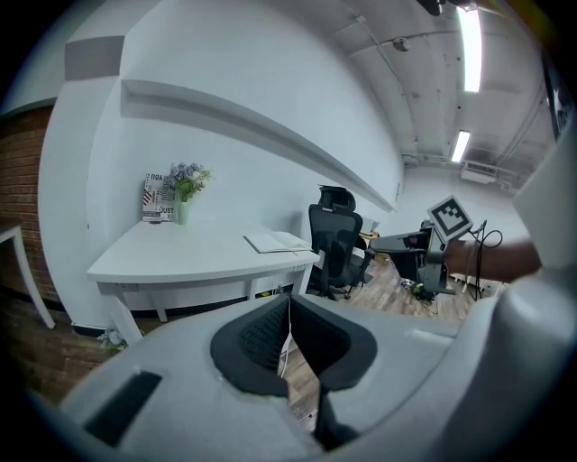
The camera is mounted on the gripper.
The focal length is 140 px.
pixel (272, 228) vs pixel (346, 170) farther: pixel (346, 170)
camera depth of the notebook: 27.1 inches
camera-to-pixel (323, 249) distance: 44.4 inches
